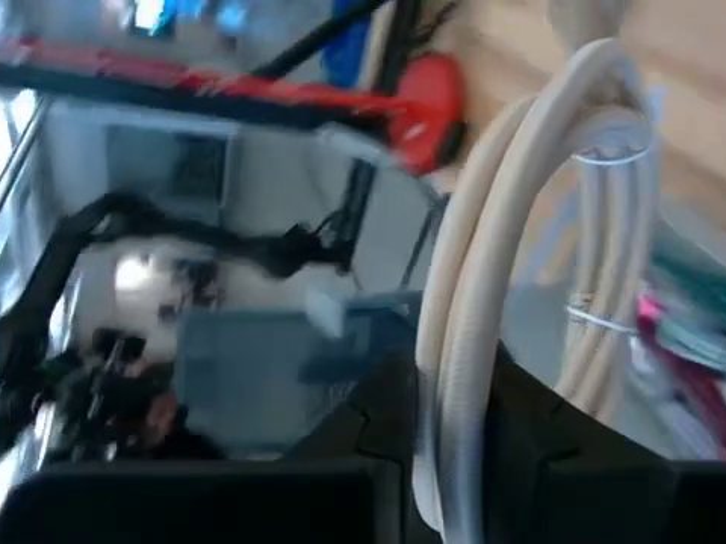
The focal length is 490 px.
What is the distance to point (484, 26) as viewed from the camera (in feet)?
1.73

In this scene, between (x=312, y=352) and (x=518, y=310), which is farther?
(x=312, y=352)

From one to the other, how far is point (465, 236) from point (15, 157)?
17.668 ft

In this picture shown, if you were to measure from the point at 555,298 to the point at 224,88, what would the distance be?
0.47m

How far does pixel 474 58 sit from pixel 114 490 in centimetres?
59.0

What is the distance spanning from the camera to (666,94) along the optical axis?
32.5cm

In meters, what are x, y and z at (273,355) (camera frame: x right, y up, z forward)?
(-0.277, -0.261, 1.530)

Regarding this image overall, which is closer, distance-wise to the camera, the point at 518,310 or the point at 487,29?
the point at 518,310

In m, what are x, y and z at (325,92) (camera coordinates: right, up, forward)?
(-0.045, 0.219, 0.601)

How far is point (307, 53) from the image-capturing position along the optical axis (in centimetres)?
66.0

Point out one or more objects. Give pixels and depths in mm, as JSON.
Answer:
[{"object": "cream coil", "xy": [446, 396], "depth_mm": 79}]

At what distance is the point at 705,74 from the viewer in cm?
30.0

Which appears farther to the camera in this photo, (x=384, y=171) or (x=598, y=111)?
(x=384, y=171)

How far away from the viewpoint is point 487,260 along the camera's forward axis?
3.17 inches

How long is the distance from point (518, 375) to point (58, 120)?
586.7 cm

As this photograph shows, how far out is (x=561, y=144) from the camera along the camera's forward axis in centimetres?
9.3

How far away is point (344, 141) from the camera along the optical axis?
28.05 inches

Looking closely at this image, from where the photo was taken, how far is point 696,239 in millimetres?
303
